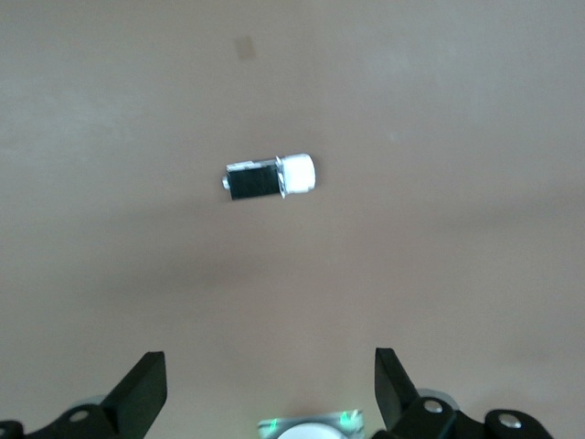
If I'm looking through this camera, how far away is the point at column 226, row 172 in cm?
52.2
The point at column 233, row 230 is how far from the camera in cm?
56.3
In the actual world, the point at column 458, row 239 is how far from the point at column 233, row 230 in cm?
35.8
